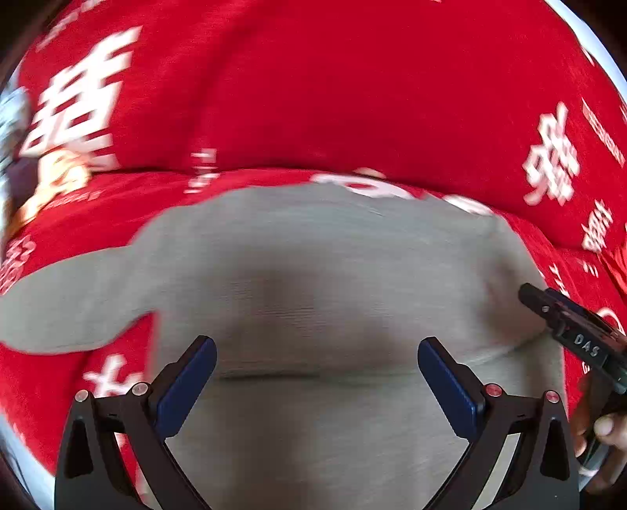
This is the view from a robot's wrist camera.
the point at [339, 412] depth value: 5.5 inches
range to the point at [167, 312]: 6.5 inches
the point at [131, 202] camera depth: 10.9 inches
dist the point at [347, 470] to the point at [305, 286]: 5.7 inches
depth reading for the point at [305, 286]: 7.7 inches
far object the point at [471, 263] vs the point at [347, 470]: the point at [471, 263]
